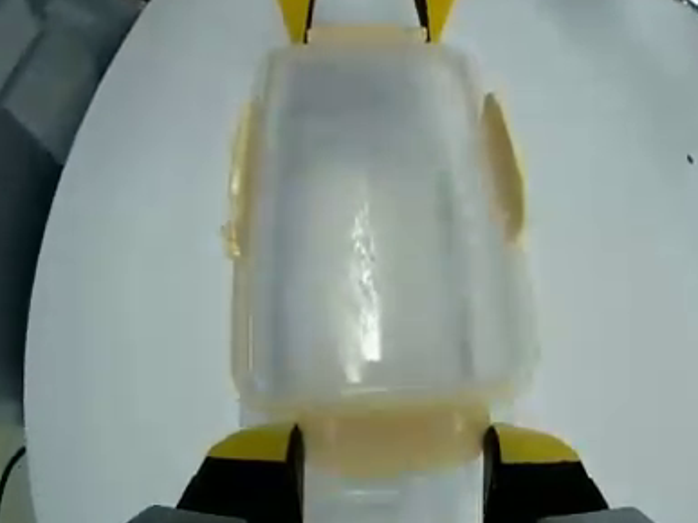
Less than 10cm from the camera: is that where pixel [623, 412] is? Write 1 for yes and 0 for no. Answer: 0
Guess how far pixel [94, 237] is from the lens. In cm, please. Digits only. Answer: 22.9
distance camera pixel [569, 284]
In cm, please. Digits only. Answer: 21.7
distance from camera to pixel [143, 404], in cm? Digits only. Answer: 19.2
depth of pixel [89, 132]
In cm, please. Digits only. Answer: 26.4
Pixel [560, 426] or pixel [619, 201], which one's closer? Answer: pixel [560, 426]
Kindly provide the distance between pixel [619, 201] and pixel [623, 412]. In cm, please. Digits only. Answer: 15.9
